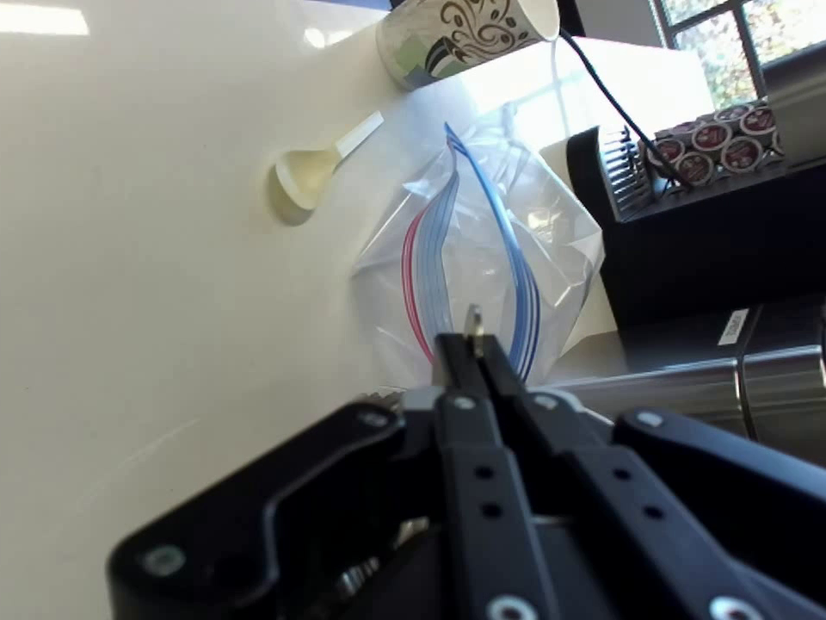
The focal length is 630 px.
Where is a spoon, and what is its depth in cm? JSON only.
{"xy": [305, 169], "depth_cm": 37.3}
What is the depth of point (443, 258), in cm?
36.0
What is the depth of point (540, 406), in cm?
12.7
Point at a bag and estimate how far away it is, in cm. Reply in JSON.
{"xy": [484, 242], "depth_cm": 37.3}
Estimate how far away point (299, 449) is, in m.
0.111
